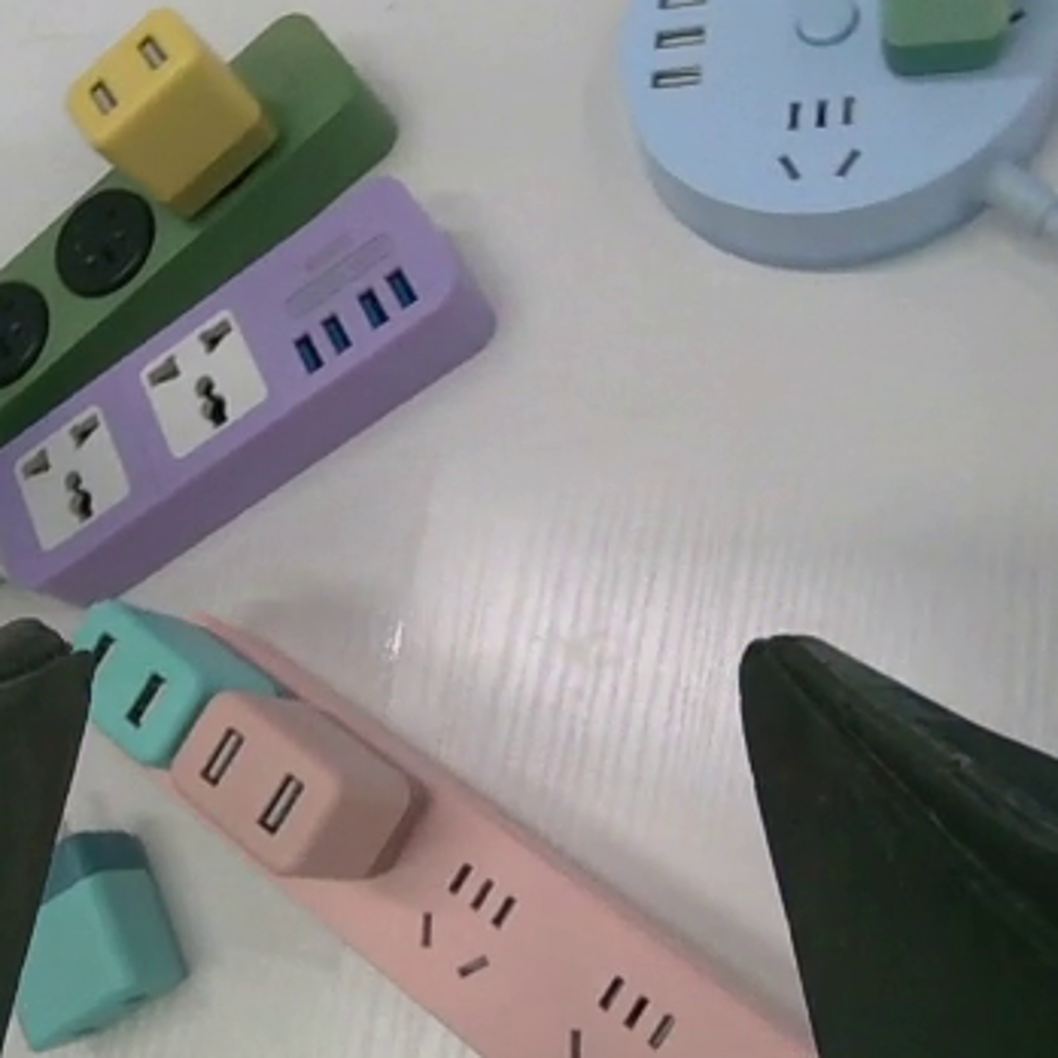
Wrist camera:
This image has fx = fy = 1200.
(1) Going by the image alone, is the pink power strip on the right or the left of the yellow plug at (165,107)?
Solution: Right
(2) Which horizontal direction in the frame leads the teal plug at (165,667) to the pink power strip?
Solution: Right
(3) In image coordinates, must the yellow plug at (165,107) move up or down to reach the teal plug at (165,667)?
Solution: Down
